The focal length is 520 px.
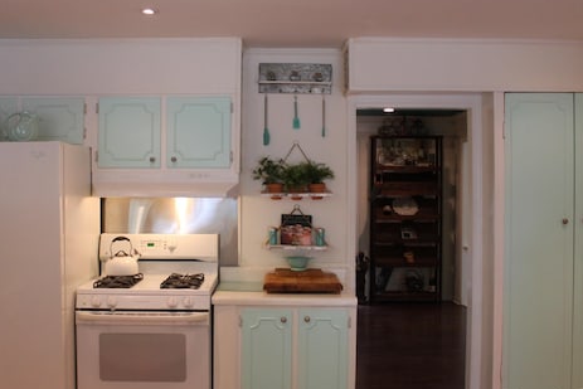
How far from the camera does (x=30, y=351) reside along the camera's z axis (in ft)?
9.49

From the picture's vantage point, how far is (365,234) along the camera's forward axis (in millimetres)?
6801

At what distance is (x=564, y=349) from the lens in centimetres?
345

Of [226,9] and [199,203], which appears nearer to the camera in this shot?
[226,9]

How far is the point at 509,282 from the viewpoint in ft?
11.2

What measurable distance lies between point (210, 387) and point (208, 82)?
1.87 m

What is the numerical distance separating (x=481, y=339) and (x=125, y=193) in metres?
2.60

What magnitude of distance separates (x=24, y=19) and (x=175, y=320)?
191 centimetres

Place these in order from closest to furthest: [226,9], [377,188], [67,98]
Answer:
1. [226,9]
2. [67,98]
3. [377,188]

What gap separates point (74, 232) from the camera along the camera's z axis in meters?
3.07

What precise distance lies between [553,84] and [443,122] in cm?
340

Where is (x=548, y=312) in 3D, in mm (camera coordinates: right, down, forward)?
(1672, 772, 3439)

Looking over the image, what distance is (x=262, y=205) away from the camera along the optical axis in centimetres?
365

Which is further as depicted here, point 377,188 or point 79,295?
point 377,188

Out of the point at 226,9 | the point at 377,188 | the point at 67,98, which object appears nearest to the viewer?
the point at 226,9

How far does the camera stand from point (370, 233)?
672 cm

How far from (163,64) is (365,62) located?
1292mm

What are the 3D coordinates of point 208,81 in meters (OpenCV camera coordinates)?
(-0.53, -0.72, 3.33)

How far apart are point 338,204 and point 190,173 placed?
1.04m

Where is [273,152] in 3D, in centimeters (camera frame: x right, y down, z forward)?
(-12, -29, 365)

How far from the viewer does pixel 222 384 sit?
3.09m

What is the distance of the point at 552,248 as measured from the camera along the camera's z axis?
11.3 feet

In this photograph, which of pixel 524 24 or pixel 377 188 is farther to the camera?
pixel 377 188
